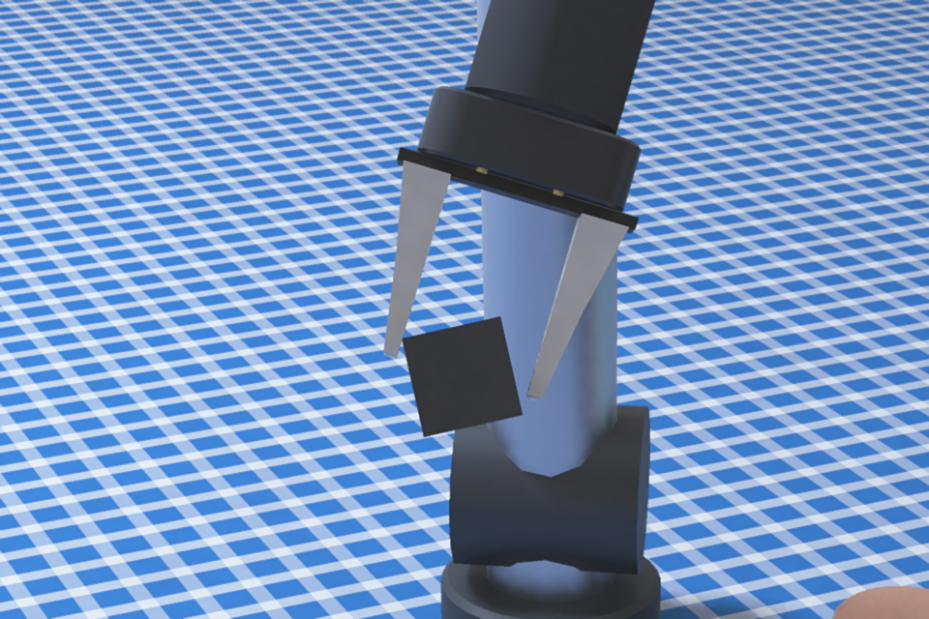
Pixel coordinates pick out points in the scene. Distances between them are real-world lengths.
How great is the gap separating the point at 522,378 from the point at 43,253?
84.0 cm

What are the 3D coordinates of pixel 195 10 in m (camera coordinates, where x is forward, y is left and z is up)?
(3.048, 0.299, 0.334)

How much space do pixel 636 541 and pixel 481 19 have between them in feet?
1.05

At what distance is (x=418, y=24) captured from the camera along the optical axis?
117.62 inches

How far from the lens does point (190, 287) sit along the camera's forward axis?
7.240 ft

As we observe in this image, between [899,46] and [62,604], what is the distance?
148.4 centimetres

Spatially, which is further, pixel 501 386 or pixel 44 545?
pixel 44 545

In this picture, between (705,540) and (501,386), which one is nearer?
(501,386)

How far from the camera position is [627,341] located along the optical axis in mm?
2093

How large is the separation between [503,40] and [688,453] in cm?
76.8

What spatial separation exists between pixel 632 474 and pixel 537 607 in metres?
0.10

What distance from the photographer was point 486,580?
1.63m

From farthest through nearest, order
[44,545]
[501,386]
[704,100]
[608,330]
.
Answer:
1. [704,100]
2. [44,545]
3. [608,330]
4. [501,386]

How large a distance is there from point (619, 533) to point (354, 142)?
1.07 meters

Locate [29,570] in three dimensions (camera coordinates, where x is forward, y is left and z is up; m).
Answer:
(1.723, 0.274, -0.164)

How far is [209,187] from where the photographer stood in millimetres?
2452

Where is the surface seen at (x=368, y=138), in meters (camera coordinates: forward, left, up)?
(2.590, 0.091, 0.162)

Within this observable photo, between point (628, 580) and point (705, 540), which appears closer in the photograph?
point (628, 580)

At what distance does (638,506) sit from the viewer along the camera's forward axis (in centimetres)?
156.7

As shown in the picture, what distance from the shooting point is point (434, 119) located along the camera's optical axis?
1.18 m

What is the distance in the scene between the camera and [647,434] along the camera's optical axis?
162.4 centimetres

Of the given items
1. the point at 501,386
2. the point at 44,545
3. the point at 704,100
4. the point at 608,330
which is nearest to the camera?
the point at 501,386

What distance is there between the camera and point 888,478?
6.082 feet
